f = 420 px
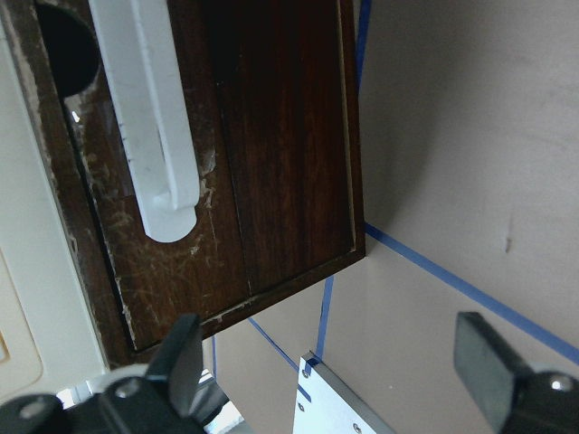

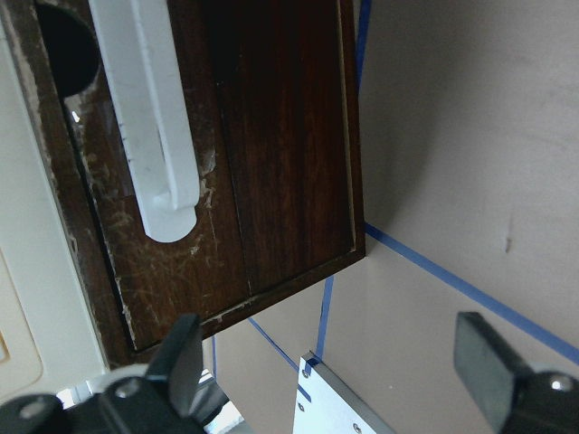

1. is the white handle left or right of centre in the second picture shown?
left
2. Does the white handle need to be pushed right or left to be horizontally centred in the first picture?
right
